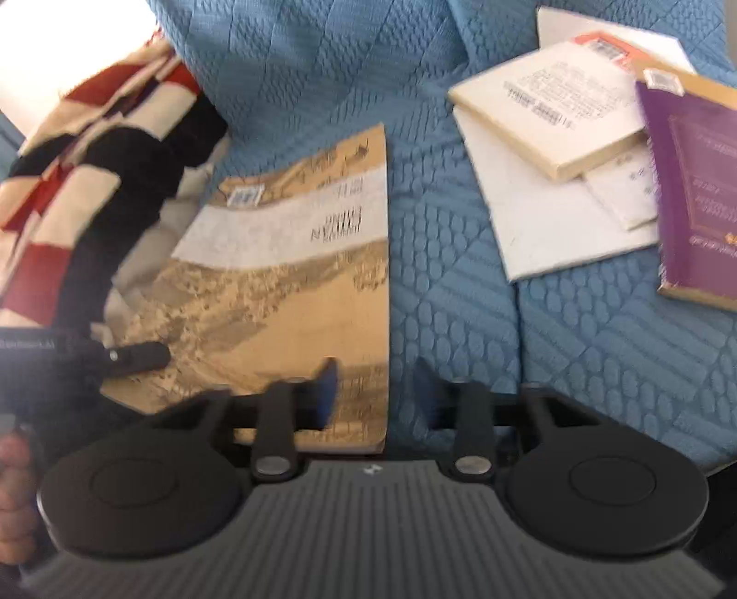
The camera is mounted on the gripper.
The segment joining the surface at (490, 198) and the blue quilted sofa at (460, 300) has a length of 7.5 centimeters.
A straight line from the surface at (497, 478) to the surface at (500, 164) would be 21.8 centimeters long.
Between the blue quilted sofa at (460, 300) and the surface at (199, 234), the one closer to the camera is the blue quilted sofa at (460, 300).
From the viewpoint, the surface at (367, 15) is farther than the surface at (500, 164) by approximately 6.5 centimeters.
